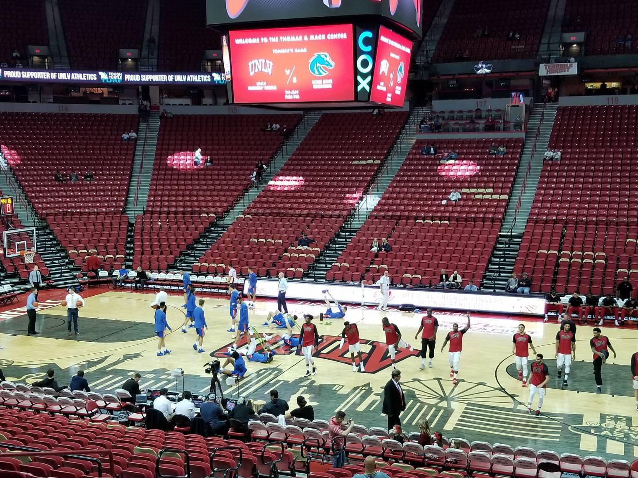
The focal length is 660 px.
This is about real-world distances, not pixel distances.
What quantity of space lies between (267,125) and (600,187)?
1876 centimetres

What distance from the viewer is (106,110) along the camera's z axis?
132ft

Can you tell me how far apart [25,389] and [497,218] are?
796 inches

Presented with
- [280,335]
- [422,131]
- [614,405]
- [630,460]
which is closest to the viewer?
[630,460]

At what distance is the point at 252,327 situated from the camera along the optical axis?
71.5 feet

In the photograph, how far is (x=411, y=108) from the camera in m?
37.7

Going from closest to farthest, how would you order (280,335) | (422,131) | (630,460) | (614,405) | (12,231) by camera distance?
(630,460) < (614,405) < (280,335) < (12,231) < (422,131)

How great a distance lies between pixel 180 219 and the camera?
108ft

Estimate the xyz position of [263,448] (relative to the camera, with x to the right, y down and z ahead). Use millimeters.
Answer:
(-902, 3399, 10666)

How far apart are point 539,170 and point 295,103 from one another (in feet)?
63.4

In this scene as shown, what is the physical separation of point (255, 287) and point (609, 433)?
14172 millimetres

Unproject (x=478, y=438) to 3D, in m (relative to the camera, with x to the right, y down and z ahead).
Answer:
(3.24, 4.05, 13.26)

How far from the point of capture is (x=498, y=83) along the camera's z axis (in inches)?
1497

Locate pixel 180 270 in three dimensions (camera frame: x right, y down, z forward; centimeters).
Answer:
(-615, 141, 2960)

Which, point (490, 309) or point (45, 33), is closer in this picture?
point (490, 309)

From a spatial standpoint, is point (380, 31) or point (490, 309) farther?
point (490, 309)

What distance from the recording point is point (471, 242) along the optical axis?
27.1m

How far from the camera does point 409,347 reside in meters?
19.6

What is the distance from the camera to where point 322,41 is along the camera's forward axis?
46.2 feet

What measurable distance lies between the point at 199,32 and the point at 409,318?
26.9 m

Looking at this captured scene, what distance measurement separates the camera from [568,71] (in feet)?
106

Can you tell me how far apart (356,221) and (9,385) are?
18.8 meters

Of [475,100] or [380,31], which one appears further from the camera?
[475,100]
